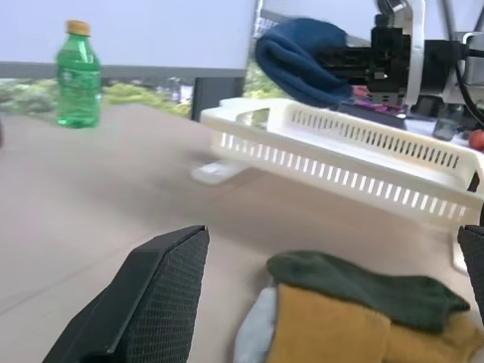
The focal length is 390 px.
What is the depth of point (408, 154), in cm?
61.6
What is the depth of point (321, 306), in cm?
29.7
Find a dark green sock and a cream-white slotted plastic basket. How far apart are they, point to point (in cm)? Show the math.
Dark green sock: at (415, 301), depth ~ 34.3 cm
Cream-white slotted plastic basket: at (429, 180), depth ~ 36.1 cm
Difference in the image plane ~ 10.9 cm
Depth difference = 36.1 - 34.3 = 1.8 cm
Total distance = sqrt(difference in the image plane**2 + depth difference**2) = sqrt(10.9**2 + 1.8**2) = 11.0 cm
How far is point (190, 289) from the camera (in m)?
0.087
